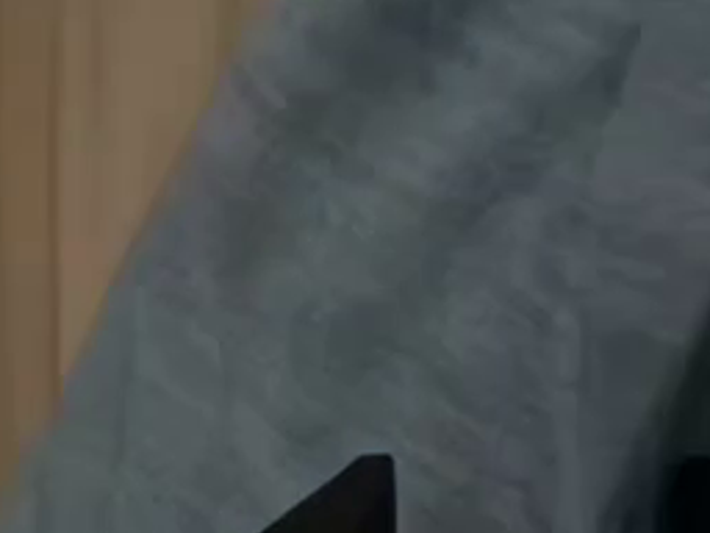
Depth to the spot at <9, 440>, please. -> 17.8 cm
Which is the more faraway one, the spot at <90, 79> or the spot at <450, 412>? -> the spot at <90, 79>
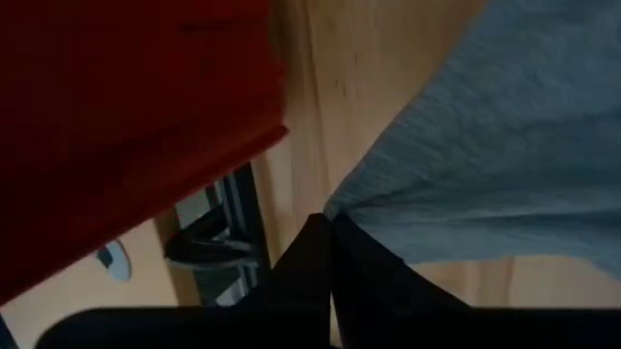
Depth to the spot at <89, 16>, please. -> 10.8 cm
Which is the more faraway one, the spot at <182, 34> or the spot at <352, 103>? -> the spot at <352, 103>
